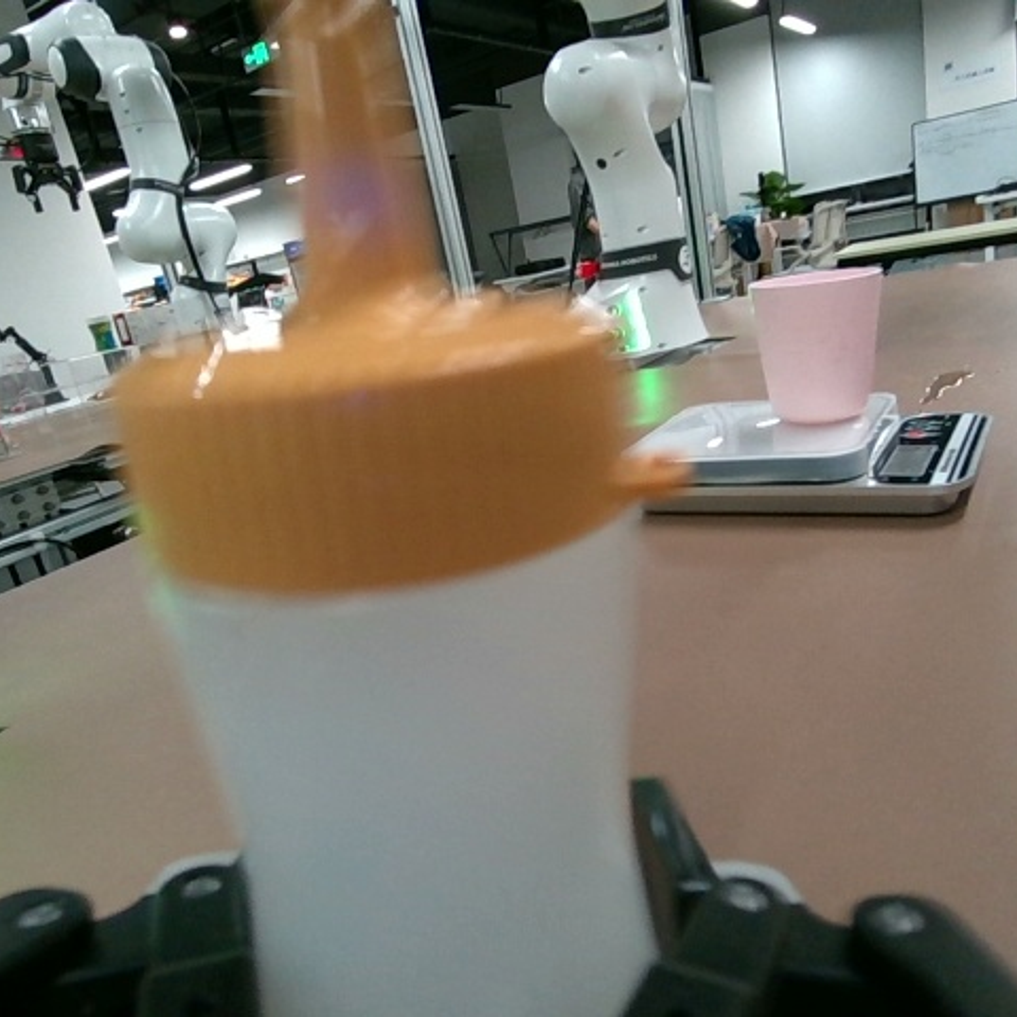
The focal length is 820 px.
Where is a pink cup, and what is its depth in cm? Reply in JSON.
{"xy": [816, 316], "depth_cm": 45.9}
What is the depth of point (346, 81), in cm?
8.5
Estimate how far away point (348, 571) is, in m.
0.08
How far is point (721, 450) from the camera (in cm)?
48.2
